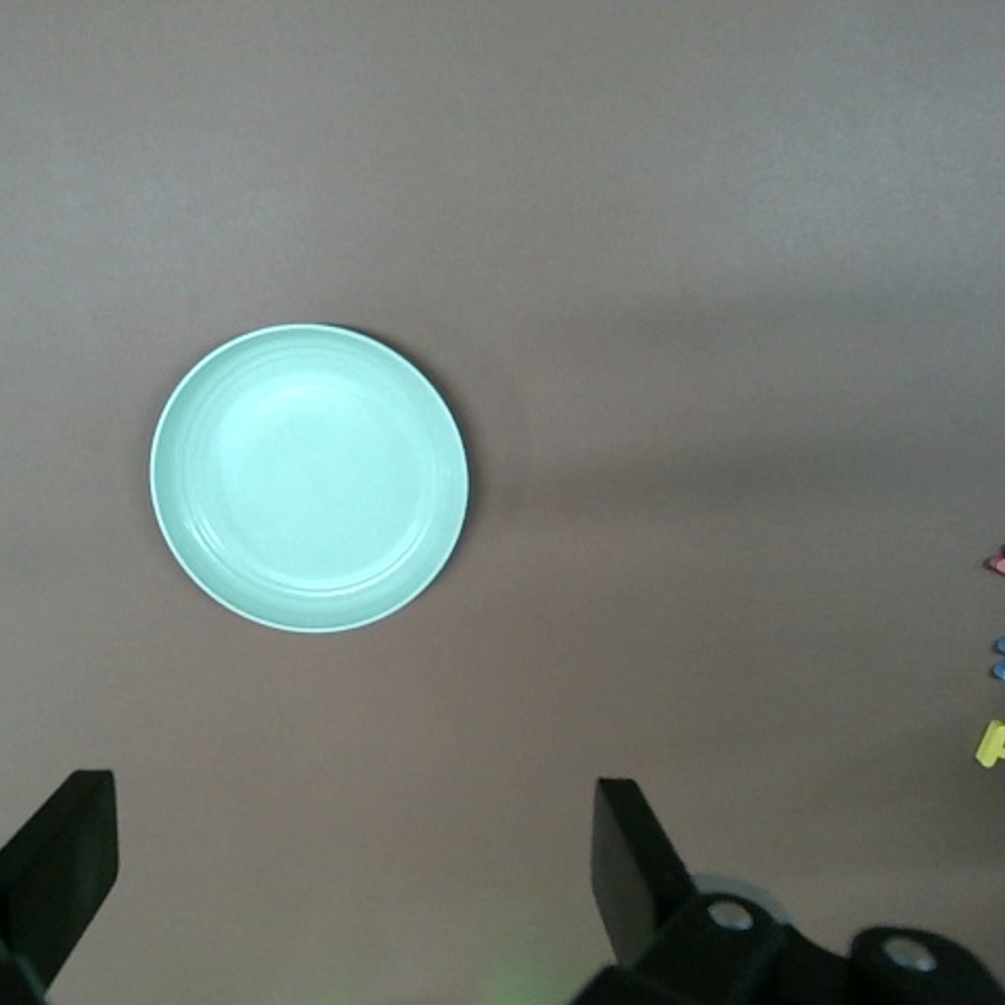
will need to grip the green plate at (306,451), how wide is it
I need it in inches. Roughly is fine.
8 in
